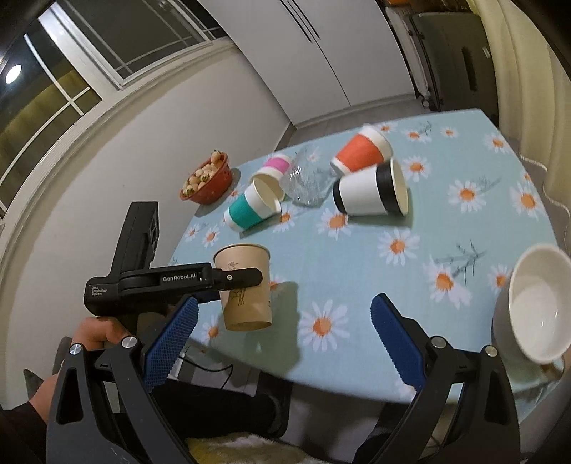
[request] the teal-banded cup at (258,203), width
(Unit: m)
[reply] 0.061 metres.
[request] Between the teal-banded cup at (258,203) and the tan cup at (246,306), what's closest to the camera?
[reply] The tan cup.
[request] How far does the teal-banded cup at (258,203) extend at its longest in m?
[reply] 0.104 metres.
